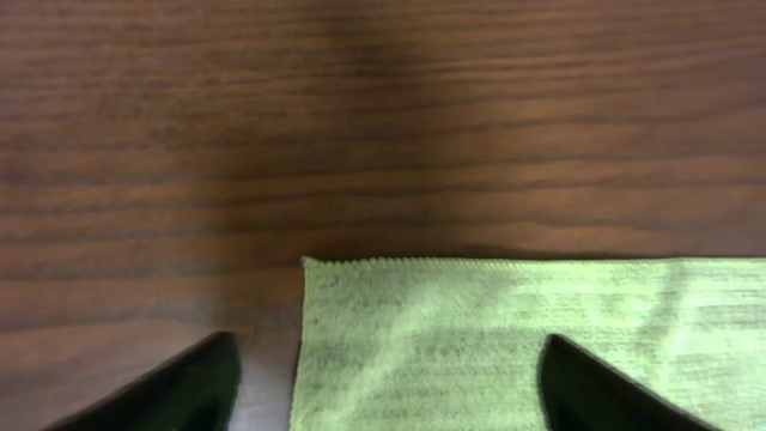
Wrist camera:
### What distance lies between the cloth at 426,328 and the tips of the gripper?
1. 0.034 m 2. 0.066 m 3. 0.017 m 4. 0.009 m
2

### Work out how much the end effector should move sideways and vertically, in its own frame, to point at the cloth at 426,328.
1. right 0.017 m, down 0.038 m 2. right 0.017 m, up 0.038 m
1

